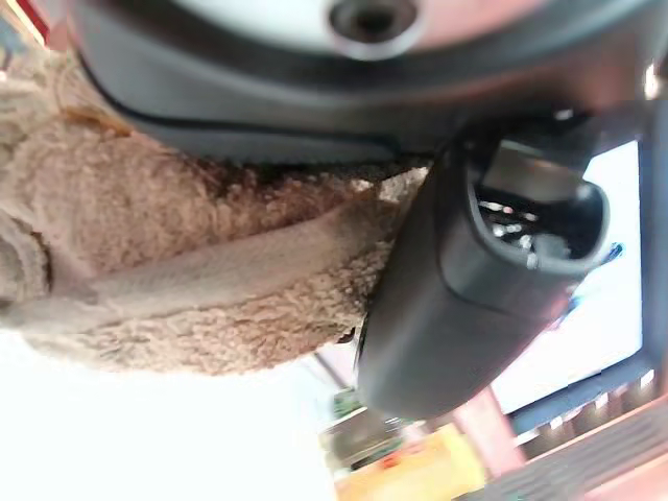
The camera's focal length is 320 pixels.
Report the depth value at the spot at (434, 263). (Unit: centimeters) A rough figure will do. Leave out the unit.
6

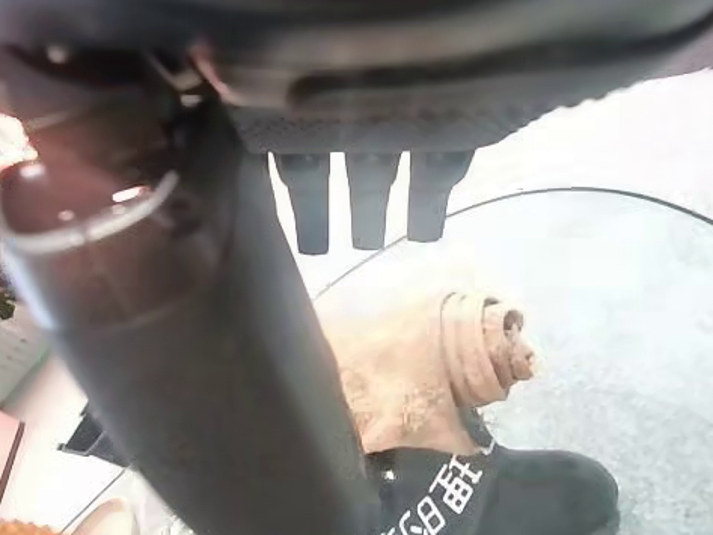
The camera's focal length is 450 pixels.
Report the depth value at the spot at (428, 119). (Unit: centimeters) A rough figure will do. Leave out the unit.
7

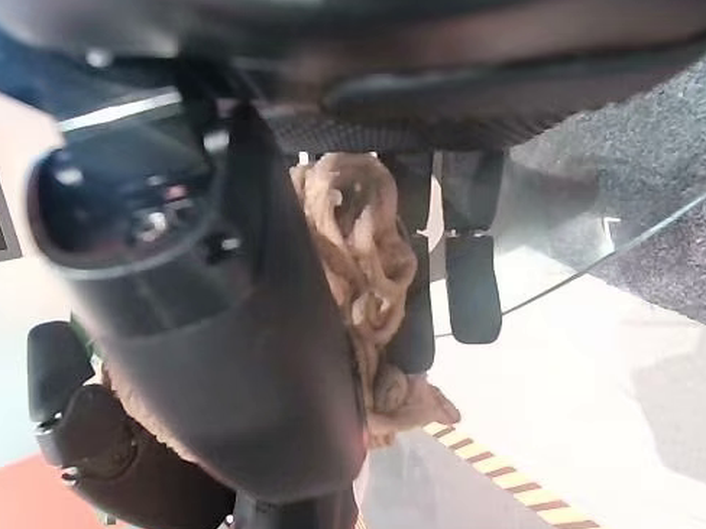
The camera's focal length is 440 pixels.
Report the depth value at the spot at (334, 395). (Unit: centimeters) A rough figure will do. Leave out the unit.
9

